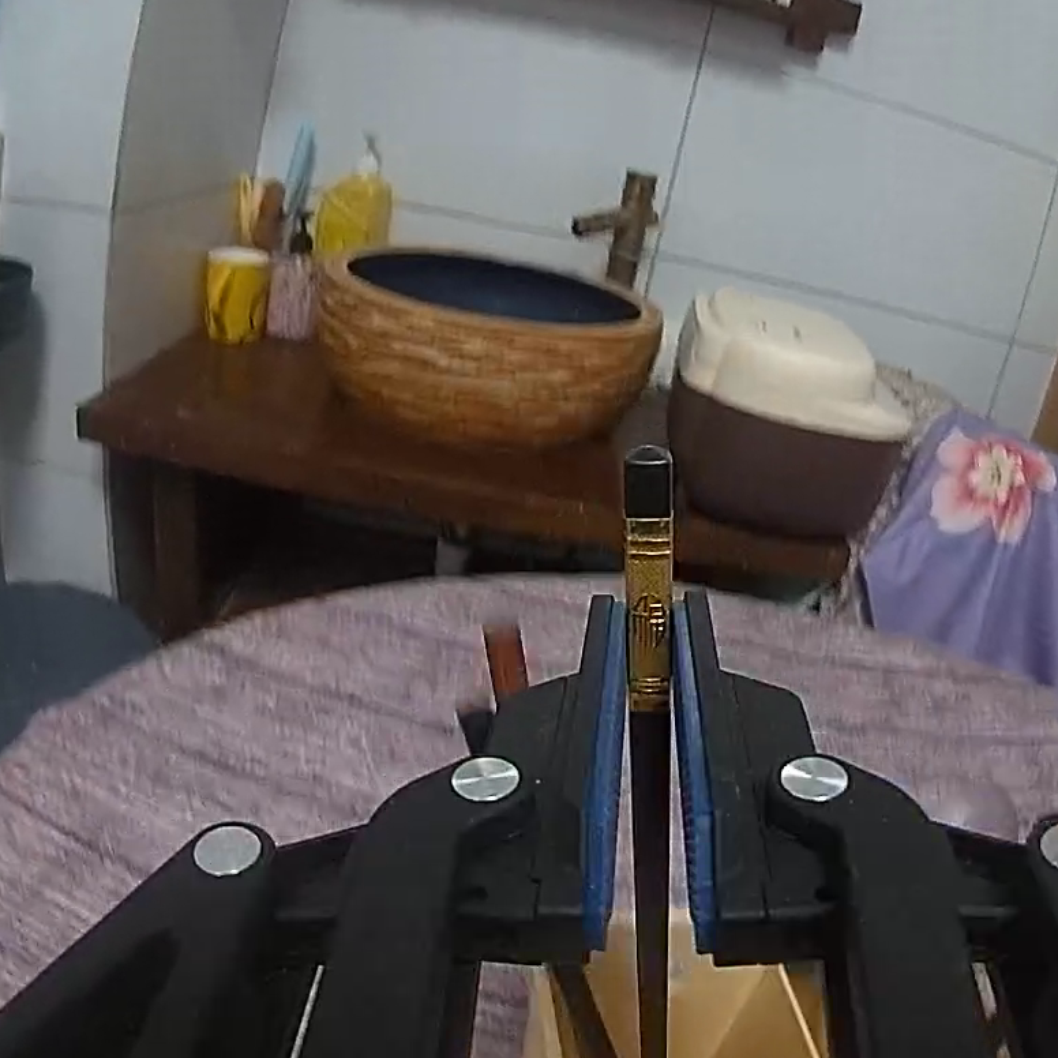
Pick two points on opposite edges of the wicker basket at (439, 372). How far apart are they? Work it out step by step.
True size ~ 34.2 cm
Edge pixels: (319, 338), (648, 374)
Size in the image = sqrt((648 - 319)**2 + (374 - 338)**2) = 331 px
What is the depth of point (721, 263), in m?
1.188
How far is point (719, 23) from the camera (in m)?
1.078
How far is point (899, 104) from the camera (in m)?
1.134
